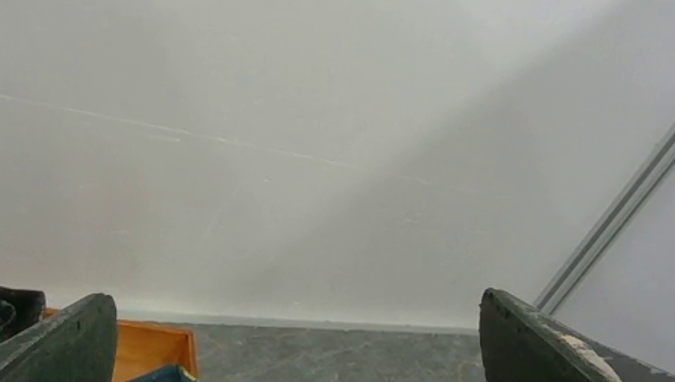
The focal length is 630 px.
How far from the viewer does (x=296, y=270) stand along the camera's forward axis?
0.810 m

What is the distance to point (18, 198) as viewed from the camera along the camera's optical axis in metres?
0.605

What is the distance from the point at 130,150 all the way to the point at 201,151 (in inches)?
2.90

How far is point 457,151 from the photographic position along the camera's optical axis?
31.69 inches

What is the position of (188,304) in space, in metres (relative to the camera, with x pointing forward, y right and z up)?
(0.769, -0.187, -0.142)

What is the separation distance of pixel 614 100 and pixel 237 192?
0.519 meters

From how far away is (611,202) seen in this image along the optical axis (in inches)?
39.00

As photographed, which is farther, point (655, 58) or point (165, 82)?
point (655, 58)

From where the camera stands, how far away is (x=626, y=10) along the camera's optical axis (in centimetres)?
77.8

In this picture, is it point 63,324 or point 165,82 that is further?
point 165,82

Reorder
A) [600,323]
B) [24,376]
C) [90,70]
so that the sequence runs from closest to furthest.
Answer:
[24,376] < [90,70] < [600,323]

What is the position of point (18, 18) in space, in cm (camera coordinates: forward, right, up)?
(51.9, -26.8, 14.5)

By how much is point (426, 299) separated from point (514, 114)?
1.019 feet

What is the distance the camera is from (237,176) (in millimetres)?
696

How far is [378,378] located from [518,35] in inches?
17.97

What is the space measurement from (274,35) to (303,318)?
401mm

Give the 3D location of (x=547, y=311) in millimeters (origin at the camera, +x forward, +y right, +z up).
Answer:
(1071, 354, -205)

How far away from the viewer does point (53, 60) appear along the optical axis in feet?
1.802

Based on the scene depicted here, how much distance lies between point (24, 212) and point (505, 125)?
571 millimetres

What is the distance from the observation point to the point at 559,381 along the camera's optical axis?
10.3cm

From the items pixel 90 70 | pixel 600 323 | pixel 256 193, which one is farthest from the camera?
pixel 600 323

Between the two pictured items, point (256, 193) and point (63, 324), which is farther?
point (256, 193)

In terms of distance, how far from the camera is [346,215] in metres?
0.793
